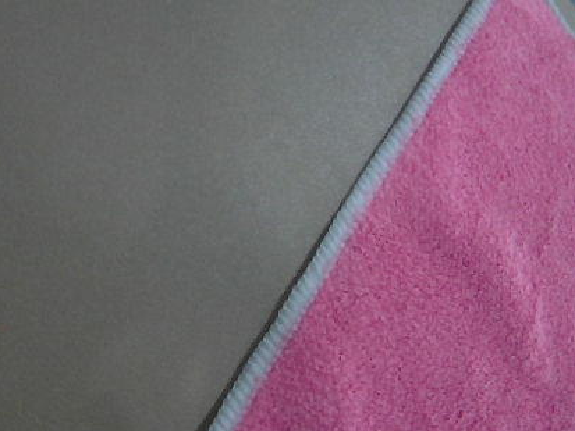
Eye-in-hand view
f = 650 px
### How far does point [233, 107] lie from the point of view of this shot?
It's 0.173 m away.

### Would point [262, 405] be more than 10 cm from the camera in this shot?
Yep

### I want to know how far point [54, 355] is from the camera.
0.145 m.

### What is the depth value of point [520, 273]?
Looks like 0.221 m.

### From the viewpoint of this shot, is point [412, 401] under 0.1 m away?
Nope

